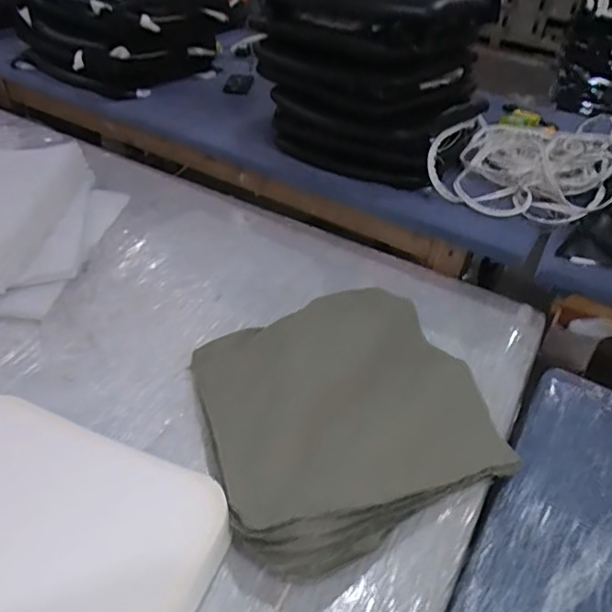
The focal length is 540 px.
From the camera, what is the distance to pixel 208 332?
1060 mm

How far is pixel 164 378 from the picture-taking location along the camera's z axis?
37.79 inches

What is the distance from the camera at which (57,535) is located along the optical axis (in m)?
0.679

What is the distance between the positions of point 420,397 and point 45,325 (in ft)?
2.304

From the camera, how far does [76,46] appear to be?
1.531m

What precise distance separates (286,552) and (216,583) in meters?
0.102

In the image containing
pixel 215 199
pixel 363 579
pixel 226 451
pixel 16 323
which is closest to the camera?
pixel 363 579

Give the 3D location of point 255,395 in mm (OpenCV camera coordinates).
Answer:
(-81, 143, 861)

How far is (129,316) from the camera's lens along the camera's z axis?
1075 millimetres

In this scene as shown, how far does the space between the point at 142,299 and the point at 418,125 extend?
0.720 m

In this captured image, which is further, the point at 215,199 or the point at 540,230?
the point at 215,199

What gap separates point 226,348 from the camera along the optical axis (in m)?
0.972

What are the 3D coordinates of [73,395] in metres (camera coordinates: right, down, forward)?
(-0.398, 0.153, 0.911)

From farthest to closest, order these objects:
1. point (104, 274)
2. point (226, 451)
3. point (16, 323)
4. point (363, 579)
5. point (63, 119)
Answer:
point (63, 119) → point (104, 274) → point (16, 323) → point (226, 451) → point (363, 579)

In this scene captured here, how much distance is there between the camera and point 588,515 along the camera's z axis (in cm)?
80.3

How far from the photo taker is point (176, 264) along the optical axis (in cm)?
121.9

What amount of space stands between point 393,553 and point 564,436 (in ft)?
1.246

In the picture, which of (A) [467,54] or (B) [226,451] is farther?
(A) [467,54]

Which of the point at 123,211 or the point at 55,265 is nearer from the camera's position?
the point at 55,265

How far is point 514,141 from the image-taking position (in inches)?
57.94

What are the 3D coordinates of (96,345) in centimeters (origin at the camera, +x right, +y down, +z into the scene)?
(-39.1, 7.4, 99.5)

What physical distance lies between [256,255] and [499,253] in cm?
54.2

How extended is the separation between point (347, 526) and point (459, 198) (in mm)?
834
